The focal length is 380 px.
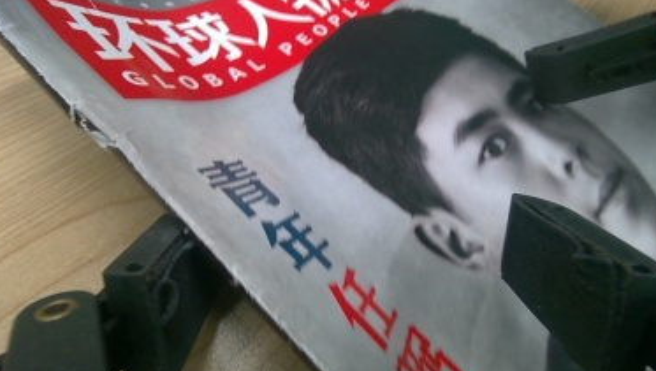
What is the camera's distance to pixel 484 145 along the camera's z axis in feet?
0.422

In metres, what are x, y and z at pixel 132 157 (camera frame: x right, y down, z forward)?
(-0.041, -0.006, 0.079)

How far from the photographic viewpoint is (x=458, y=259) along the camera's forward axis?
0.100 metres

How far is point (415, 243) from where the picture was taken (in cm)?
10.0

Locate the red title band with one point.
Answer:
(208, 57)

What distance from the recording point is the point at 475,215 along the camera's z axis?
108 millimetres

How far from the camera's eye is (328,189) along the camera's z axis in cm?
10.2

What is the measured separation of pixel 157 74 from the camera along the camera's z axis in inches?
3.94

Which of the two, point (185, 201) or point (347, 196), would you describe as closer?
point (185, 201)

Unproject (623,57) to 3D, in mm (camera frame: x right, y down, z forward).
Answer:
(89, -39, 117)

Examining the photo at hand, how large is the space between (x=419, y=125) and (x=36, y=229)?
0.374 feet

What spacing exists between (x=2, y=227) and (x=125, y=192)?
0.099 ft

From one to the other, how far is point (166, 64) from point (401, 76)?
7.8 centimetres

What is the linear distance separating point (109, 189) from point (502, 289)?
11.0 cm

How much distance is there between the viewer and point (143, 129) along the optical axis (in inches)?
3.42

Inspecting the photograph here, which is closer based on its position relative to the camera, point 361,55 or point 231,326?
point 231,326

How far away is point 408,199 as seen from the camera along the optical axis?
0.348 ft
